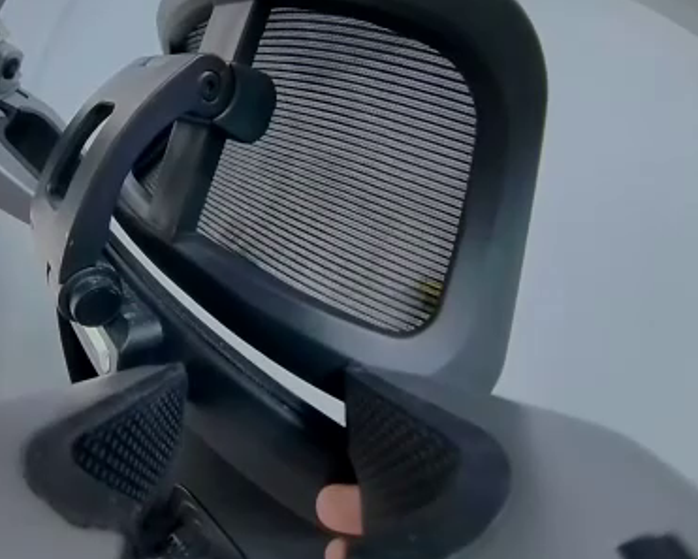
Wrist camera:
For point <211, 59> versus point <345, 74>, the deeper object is point <345, 74>.
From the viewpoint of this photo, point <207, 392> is 97mm away.
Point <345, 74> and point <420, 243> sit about 80mm from each other.
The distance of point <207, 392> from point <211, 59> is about 132mm.
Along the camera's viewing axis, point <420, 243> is 121mm out.
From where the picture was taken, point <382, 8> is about 91mm away.
